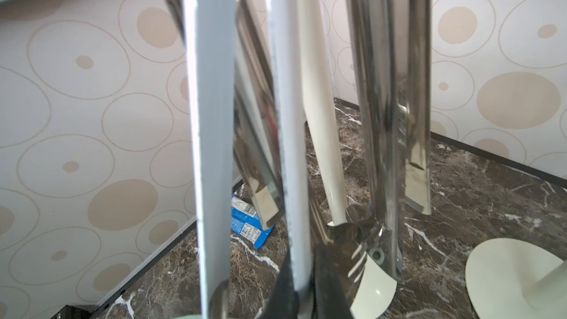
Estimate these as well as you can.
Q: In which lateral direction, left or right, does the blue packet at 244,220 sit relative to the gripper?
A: Looks like left.
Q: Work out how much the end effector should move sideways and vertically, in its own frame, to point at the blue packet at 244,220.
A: It's 12 centimeters left and 24 centimeters down.
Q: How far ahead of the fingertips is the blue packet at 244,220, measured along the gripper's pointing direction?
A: I'd say 25 centimeters.
